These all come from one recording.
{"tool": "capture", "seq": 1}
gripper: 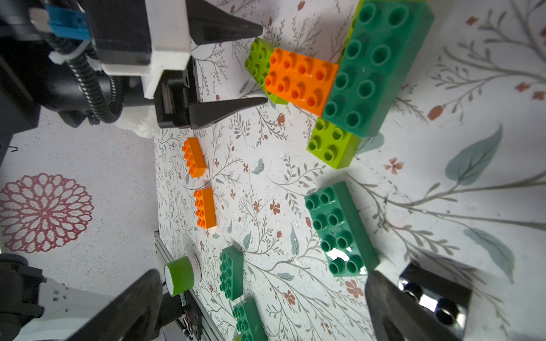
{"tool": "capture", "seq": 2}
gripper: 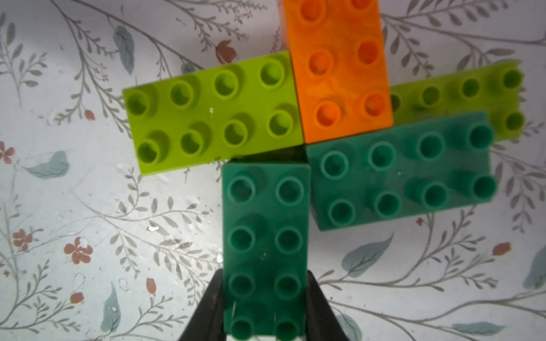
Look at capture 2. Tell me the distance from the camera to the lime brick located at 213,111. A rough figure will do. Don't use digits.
three inches

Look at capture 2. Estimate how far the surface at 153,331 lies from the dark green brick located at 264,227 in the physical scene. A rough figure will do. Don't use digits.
five inches

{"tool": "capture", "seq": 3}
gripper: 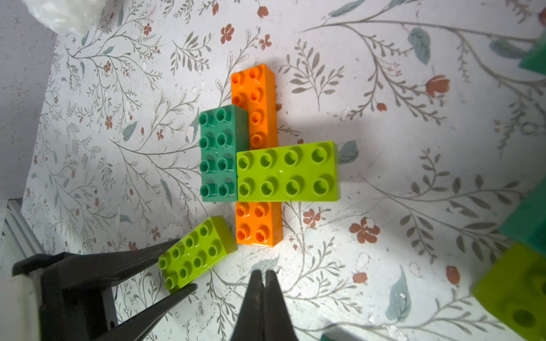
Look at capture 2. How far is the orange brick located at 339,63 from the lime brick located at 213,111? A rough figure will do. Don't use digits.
two inches

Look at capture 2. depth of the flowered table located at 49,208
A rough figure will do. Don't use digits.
five inches

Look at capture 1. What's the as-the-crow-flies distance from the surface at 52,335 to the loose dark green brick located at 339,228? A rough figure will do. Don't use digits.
seventeen inches

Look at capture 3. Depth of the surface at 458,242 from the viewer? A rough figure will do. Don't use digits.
five inches

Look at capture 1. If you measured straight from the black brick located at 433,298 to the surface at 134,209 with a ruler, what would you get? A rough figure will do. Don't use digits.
thirty-two inches

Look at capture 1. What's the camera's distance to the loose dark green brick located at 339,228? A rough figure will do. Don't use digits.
six inches

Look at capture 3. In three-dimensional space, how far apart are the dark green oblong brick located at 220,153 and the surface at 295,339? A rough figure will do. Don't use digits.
four inches

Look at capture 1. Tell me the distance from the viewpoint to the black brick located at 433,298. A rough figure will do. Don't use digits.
five inches

